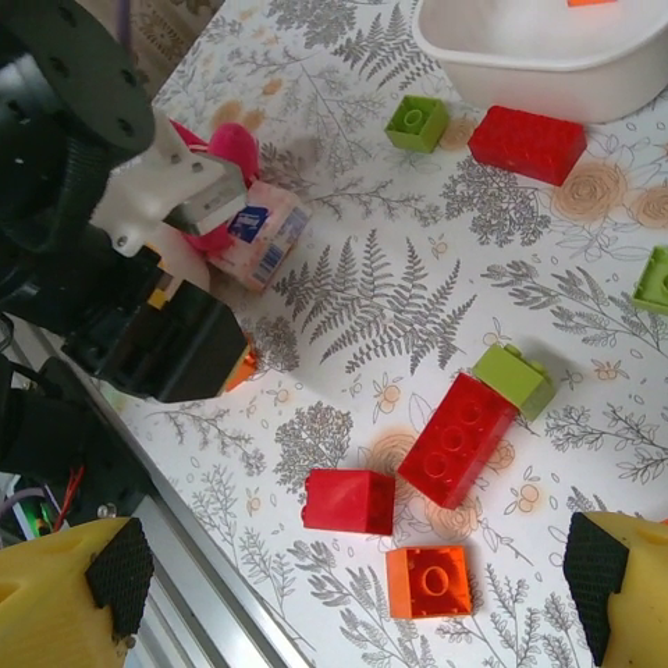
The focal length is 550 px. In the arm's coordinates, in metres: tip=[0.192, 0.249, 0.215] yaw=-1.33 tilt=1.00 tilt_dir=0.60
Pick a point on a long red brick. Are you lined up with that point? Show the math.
Long red brick: pixel (459, 439)
Spot straight below the gripper: (563, 578)
Error right in the picture ≈ -0.035 m
Error up in the picture ≈ 0.065 m
Picture right, in the arm's axes = (cos(yaw), sin(yaw)) = (cos(-1.33), sin(-1.33)) = (0.238, -0.971)
Picture up, in the arm's axes = (-sin(yaw), cos(yaw)) = (0.971, 0.238)
Move = error right * picture right + error up * picture up = -0.035 * (0.238, -0.971) + 0.065 * (0.971, 0.238) = (0.055, 0.049) m
Target = tip + move = (0.192, 0.249) + (0.055, 0.049) = (0.247, 0.298) m
Length of the move = sqrt(0.055^2 + 0.049^2) = 0.074 m
Lined up (within 0.02 m)? 0.074 >= 0.02, so no
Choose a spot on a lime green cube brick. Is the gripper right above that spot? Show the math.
Lime green cube brick: pixel (418, 123)
Spot straight below the gripper: (563, 578)
Error right in the picture ≈ -0.038 m
Error up in the picture ≈ 0.284 m
Picture right, in the arm's axes = (cos(yaw), sin(yaw)) = (cos(-1.33), sin(-1.33)) = (0.238, -0.971)
Picture up, in the arm's axes = (-sin(yaw), cos(yaw)) = (0.971, 0.238)
Move = error right * picture right + error up * picture up = -0.038 * (0.238, -0.971) + 0.284 * (0.971, 0.238) = (0.267, 0.104) m
Target = tip + move = (0.192, 0.249) + (0.267, 0.104) = (0.459, 0.353) m
Length of the move = sqrt(0.267^2 + 0.104^2) = 0.287 m
Lined up (within 0.02 m)? 0.287 >= 0.02, so no
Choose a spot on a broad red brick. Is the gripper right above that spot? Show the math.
Broad red brick: pixel (529, 144)
Spot straight below the gripper: (563, 578)
Error right in the picture ≈ 0.028 m, after correcting for the viewing angle (in raw pixels, the point is left of the landing spot)
Error up in the picture ≈ 0.236 m
Picture right, in the arm's axes = (cos(yaw), sin(yaw)) = (cos(-1.33), sin(-1.33)) = (0.238, -0.971)
Picture up, in the arm's axes = (-sin(yaw), cos(yaw)) = (0.971, 0.238)
Move = error right * picture right + error up * picture up = 0.028 * (0.238, -0.971) + 0.236 * (0.971, 0.238) = (0.236, 0.029) m
Target = tip + move = (0.192, 0.249) + (0.236, 0.029) = (0.428, 0.278) m
Length of the move = sqrt(0.236^2 + 0.029^2) = 0.238 m
Lined up (within 0.02 m)? 0.238 >= 0.02, so no
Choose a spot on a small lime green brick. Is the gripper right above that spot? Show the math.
Small lime green brick: pixel (515, 379)
Spot straight below the gripper: (563, 578)
Error right in the picture ≈ -0.001 m
Error up in the picture ≈ 0.088 m
Picture right, in the arm's axes = (cos(yaw), sin(yaw)) = (cos(-1.33), sin(-1.33)) = (0.238, -0.971)
Picture up, in the arm's axes = (-sin(yaw), cos(yaw)) = (0.971, 0.238)
Move = error right * picture right + error up * picture up = -0.001 * (0.238, -0.971) + 0.088 * (0.971, 0.238) = (0.085, 0.022) m
Target = tip + move = (0.192, 0.249) + (0.085, 0.022) = (0.277, 0.271) m
Length of the move = sqrt(0.085^2 + 0.022^2) = 0.088 m
Lined up (within 0.02 m)? 0.088 >= 0.02, so no
